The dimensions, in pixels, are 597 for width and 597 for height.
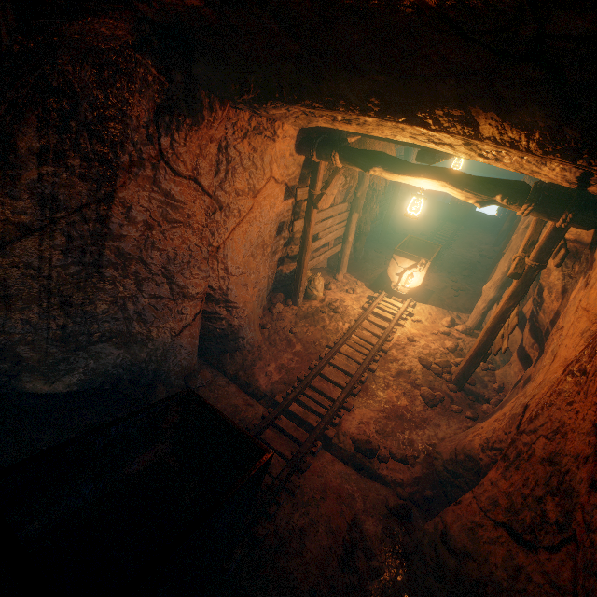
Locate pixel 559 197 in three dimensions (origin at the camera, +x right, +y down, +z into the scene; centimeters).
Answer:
(360, -140, 412)

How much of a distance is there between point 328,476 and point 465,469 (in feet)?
6.29

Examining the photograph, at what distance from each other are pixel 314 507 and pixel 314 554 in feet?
1.68

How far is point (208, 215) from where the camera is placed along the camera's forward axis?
188 inches

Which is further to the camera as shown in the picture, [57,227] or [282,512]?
[282,512]

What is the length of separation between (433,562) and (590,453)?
78.5 inches

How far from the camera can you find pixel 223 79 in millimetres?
3160

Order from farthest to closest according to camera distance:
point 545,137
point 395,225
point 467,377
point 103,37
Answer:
point 395,225 > point 467,377 > point 103,37 > point 545,137

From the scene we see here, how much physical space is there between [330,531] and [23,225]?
4747 millimetres

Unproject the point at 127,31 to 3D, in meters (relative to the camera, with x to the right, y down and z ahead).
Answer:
(-1.52, -2.37, 2.64)

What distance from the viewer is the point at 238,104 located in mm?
3709

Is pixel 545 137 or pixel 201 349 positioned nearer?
pixel 545 137

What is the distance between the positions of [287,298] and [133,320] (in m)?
4.36

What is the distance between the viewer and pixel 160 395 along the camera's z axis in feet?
14.9

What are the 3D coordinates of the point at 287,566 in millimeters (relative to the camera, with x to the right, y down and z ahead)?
(-111, 2778, 3092)

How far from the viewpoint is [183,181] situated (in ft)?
13.3

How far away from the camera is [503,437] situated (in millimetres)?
3730

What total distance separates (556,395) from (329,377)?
12.0 feet

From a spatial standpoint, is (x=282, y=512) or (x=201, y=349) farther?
(x=201, y=349)

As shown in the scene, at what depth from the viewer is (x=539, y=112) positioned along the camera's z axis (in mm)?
1902

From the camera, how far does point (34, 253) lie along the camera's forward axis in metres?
3.25

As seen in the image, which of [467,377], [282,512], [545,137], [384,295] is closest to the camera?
[545,137]

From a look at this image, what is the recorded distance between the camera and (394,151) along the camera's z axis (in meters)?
5.77
